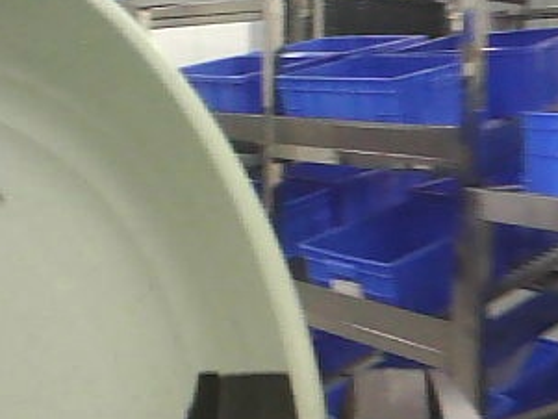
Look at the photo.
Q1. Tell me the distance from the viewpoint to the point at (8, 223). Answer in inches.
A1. 6.7 inches.

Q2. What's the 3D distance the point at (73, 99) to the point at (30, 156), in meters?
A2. 0.017 meters.

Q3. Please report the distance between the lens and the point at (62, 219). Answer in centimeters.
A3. 16.7 centimeters.

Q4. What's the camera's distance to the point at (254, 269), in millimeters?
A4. 135 millimeters.

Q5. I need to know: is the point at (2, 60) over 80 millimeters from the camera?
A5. Yep.

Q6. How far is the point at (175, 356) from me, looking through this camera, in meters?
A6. 0.153 meters.

